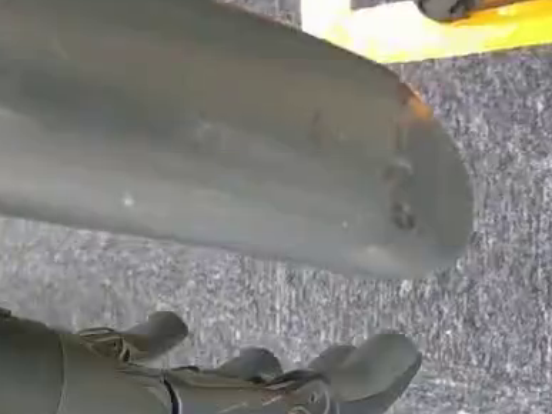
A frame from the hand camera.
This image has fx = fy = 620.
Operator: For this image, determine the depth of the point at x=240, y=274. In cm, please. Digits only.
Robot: 74.9
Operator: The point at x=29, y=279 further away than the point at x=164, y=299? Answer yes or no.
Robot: yes
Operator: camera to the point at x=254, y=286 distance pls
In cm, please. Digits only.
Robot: 73.6
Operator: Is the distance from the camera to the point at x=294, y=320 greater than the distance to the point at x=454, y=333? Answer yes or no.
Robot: yes
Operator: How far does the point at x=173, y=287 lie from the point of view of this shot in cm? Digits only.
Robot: 81.0
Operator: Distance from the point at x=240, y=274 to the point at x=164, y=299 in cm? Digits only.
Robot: 13.4
